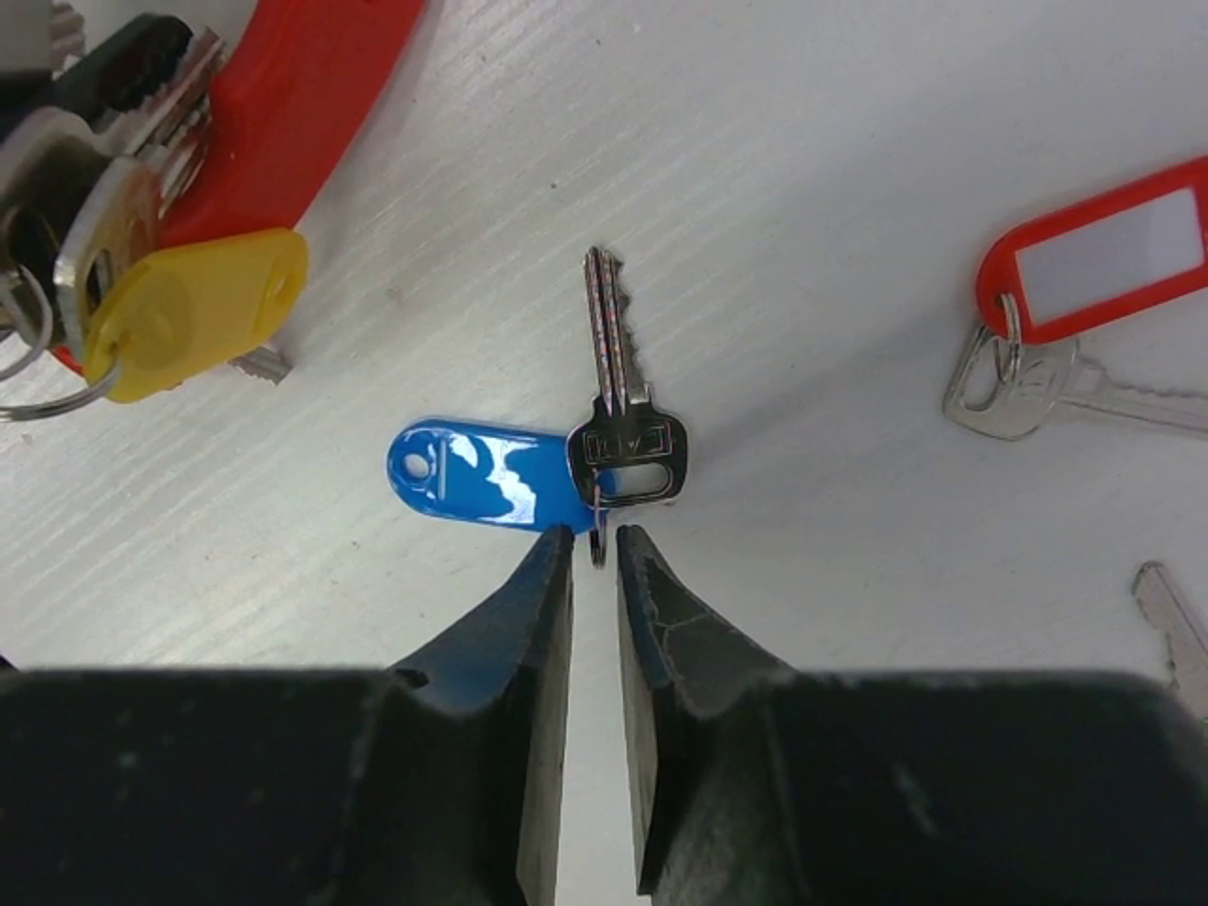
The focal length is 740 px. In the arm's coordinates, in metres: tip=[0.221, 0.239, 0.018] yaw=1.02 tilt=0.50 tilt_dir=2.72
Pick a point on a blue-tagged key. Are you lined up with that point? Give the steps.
Blue-tagged key: pixel (455, 470)
Going straight down, the gripper lands at: (597, 524)
Error right in the image ≈ -0.030 m
Error up in the image ≈ 0.009 m
Image right, in the arm's axes = (cos(yaw), sin(yaw)) = (cos(1.02), sin(1.02)) = (0.523, 0.852)
Image up, in the arm's axes = (-sin(yaw), cos(yaw)) = (-0.852, 0.523)
Move = error right × image right + error up × image up = -0.030 × (0.523, 0.852) + 0.009 × (-0.852, 0.523) = (-0.023, -0.021) m
New position = tip + move = (0.221, 0.239) + (-0.023, -0.021) = (0.198, 0.218) m
Length of the move = √((-0.023)² + (-0.021)²) = 0.031 m
Lined up (within 0.02 m)? 0.031 ≥ 0.02, so no
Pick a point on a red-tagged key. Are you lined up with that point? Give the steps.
Red-tagged key: pixel (1122, 253)
Going straight down, the gripper lands at: (597, 524)
Error right in the image ≈ 0.093 m
Error up in the image ≈ 0.056 m
Image right, in the arm's axes = (cos(yaw), sin(yaw)) = (cos(1.02), sin(1.02)) = (0.523, 0.852)
Image up, in the arm's axes = (-sin(yaw), cos(yaw)) = (-0.852, 0.523)
Move = error right × image right + error up × image up = 0.093 × (0.523, 0.852) + 0.056 × (-0.852, 0.523) = (0.001, 0.109) m
New position = tip + move = (0.221, 0.239) + (0.001, 0.109) = (0.222, 0.348) m
Length of the move = √(0.001² + 0.109²) = 0.109 m
Lined up (within 0.02 m)? 0.109 ≥ 0.02, so no
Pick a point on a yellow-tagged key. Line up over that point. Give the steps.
Yellow-tagged key: pixel (195, 306)
Going straight down, the gripper lands at: (597, 524)
Error right in the image ≈ -0.052 m
Error up in the image ≈ 0.052 m
Image right, in the arm's axes = (cos(yaw), sin(yaw)) = (cos(1.02), sin(1.02)) = (0.523, 0.852)
Image up, in the arm's axes = (-sin(yaw), cos(yaw)) = (-0.852, 0.523)
Move = error right × image right + error up × image up = -0.052 × (0.523, 0.852) + 0.052 × (-0.852, 0.523) = (-0.071, -0.017) m
New position = tip + move = (0.221, 0.239) + (-0.071, -0.017) = (0.150, 0.222) m
Length of the move = √((-0.071)² + (-0.017)²) = 0.073 m
Lined up before the move (within 0.02 m)? 0.073 ≥ 0.02, so no
